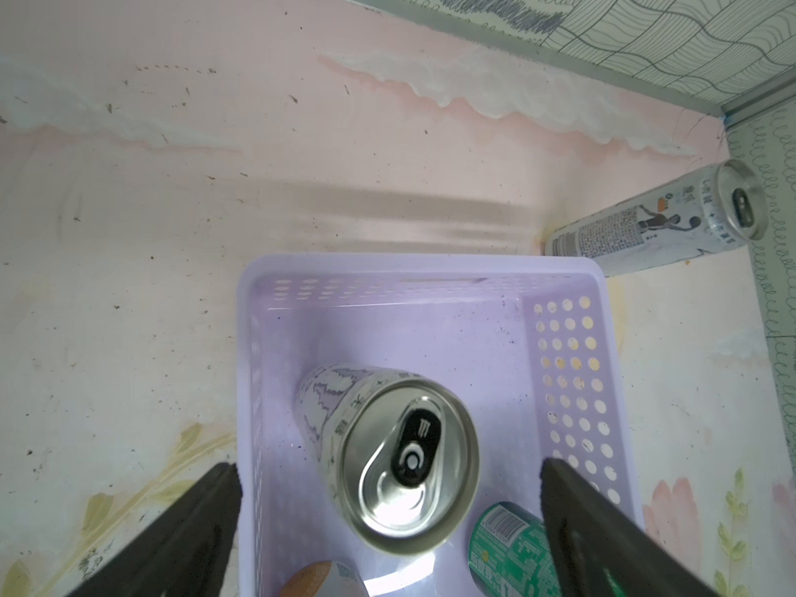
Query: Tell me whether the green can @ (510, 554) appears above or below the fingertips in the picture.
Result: below
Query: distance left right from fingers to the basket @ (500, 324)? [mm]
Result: 104 mm to the right
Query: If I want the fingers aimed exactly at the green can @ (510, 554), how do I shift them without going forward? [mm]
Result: 83 mm to the right; 167 mm down
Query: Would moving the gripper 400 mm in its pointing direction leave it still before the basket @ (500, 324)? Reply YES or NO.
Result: NO
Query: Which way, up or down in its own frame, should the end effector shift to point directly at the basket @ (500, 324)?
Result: down
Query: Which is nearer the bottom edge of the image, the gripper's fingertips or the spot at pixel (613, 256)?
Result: the gripper's fingertips
